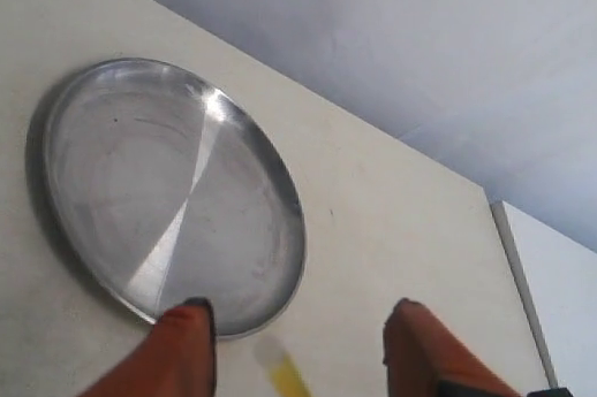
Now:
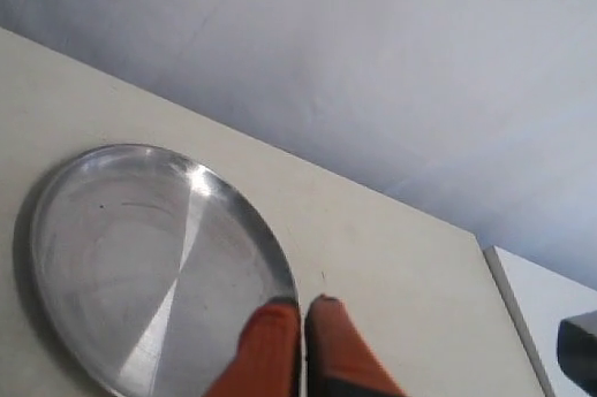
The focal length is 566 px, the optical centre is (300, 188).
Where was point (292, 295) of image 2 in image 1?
[299, 228]
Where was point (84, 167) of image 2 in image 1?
[100, 78]
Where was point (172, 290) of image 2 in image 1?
[182, 210]
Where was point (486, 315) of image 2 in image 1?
[488, 267]
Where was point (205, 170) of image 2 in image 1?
[221, 95]
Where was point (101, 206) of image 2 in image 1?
[116, 120]
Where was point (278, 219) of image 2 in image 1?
[290, 152]
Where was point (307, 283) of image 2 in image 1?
[315, 219]
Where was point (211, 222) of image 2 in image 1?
[224, 148]
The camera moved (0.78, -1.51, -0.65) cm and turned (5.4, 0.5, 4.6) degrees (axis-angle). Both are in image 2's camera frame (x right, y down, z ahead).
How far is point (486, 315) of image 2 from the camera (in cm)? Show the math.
Match in image 1: (488, 267)
Lens distortion: small
With the camera's turn undone = (488, 267) rotated by (-5.4, -0.5, -4.6) degrees = (494, 306)
Disparity in y = 306 − 315 = -9 px, too small to triangulate
Depth by eye ≈ 85.6 cm
